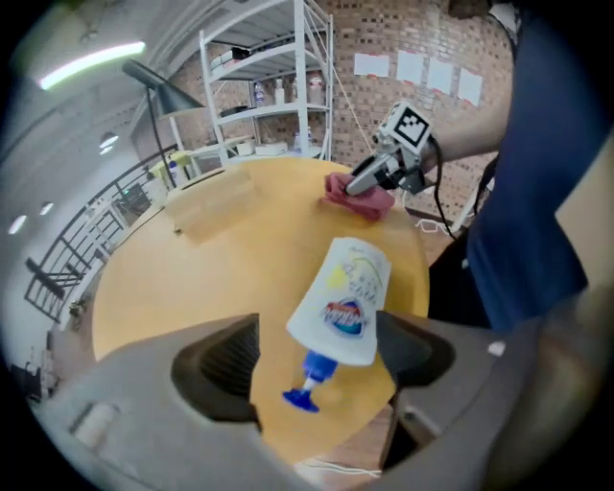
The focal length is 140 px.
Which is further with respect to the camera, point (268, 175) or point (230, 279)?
point (268, 175)

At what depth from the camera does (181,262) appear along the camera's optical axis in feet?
0.772

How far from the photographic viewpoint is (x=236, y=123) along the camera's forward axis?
1.473 meters

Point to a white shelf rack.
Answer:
[268,86]

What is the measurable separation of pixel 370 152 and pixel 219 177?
1.443 meters

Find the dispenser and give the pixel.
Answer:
(345, 302)

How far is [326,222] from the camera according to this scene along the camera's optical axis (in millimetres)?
298

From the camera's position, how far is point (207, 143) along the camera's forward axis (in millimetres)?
1494

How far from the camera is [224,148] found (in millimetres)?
1182

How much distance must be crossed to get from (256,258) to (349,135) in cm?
152.5

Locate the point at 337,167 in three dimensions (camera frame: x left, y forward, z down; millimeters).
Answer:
(-95, 530, -302)

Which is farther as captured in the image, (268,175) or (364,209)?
(268,175)

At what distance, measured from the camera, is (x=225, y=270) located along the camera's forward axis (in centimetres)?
22.5

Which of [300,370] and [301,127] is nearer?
[300,370]

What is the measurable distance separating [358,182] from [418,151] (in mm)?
122

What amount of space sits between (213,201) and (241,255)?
0.190 meters

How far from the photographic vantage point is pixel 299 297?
19.5cm

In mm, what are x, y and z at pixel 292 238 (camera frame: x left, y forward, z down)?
(40, 272, -10)

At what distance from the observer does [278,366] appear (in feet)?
0.446
